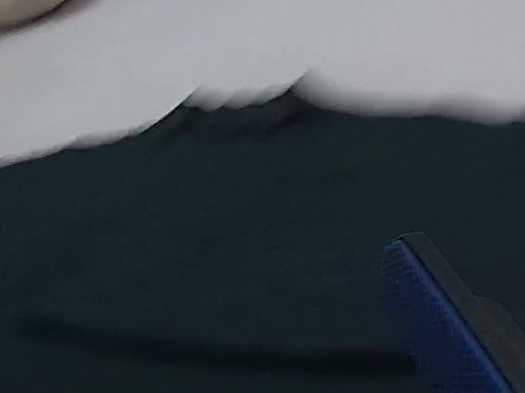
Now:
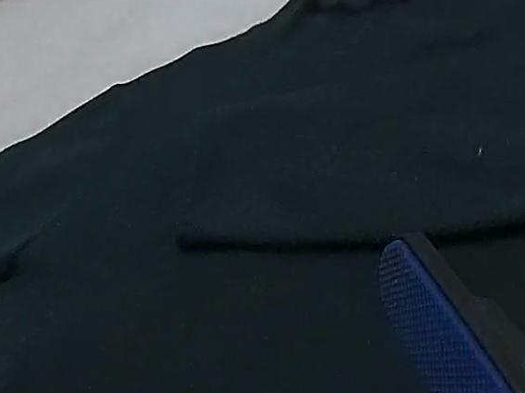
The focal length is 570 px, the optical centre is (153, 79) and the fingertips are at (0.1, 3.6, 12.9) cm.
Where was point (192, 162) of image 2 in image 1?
[45, 257]
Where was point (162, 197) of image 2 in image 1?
[27, 283]
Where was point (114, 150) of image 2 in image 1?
out of view
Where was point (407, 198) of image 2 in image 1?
[257, 317]
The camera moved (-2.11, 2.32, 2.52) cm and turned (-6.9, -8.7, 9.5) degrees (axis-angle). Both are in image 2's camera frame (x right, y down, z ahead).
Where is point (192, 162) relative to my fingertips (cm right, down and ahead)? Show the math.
Same point in image 1: (45, 257)
Lens distortion: too large to triangulate
Depth ≈ 34.8 cm
Right of the camera = (x − centre x) × depth / focal length = (192 − 153) × 34.8 / 570 = 2.4 cm
Down from the camera = (y − centre y) × depth / focal length = (162 − 79) × 34.8 / 570 = 5.1 cm
Offset = (right, down, depth) − fingertips = (2.4, 5.1, 34.8) − (0.1, 3.6, 12.9) = (2.3, 1.5, 21.9) cm
Is that point where the fingertips would close? no
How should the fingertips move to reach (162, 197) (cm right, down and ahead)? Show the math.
Same point in image 1: (27, 283)
Lens distortion: too large to triangulate
Depth ≈ 33.8 cm
Right of the camera ≈ 0.5 cm
Down from the camera ≈ 7.2 cm
Offset = (right, down, depth) − fingertips = (0.5, 7.2, 33.8) − (0.1, 3.6, 12.9) = (0.4, 3.6, 20.9) cm
Is that point where the fingertips would close? no
